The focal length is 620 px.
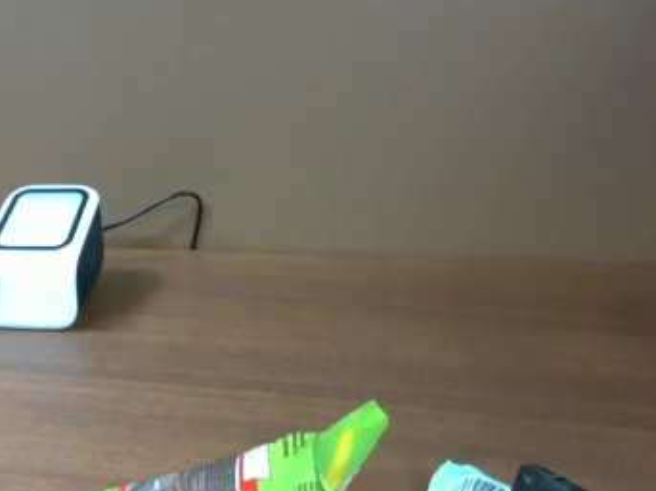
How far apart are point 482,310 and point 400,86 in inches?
8.11

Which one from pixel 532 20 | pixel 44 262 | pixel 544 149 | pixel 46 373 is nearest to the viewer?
pixel 46 373

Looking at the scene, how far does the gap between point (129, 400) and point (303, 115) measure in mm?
309

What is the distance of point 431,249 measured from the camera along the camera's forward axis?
644 mm

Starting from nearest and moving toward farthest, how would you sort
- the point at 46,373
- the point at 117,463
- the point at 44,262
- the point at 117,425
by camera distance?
the point at 117,463 → the point at 117,425 → the point at 46,373 → the point at 44,262

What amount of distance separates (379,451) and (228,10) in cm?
38.5

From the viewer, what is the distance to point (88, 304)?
1.687 feet

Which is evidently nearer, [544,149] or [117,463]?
[117,463]

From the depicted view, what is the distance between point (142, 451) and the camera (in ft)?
1.171

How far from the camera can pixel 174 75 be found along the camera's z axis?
0.563m

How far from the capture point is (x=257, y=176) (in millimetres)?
607

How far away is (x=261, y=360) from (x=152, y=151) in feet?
0.845

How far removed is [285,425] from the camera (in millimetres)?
391

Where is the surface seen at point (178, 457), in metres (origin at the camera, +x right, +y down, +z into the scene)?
(-0.088, 0.126, 0.355)

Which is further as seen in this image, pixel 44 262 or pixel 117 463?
pixel 44 262

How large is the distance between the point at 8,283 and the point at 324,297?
0.264 metres

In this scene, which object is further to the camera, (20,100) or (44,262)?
(20,100)

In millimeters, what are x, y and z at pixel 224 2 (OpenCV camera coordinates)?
(-91, -211, 537)

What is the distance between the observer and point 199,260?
0.607 metres

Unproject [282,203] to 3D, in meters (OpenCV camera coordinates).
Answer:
(-0.047, -0.041, 0.620)

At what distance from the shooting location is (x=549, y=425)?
1.342 ft

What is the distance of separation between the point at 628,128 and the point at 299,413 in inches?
15.50

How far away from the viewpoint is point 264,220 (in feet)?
2.060
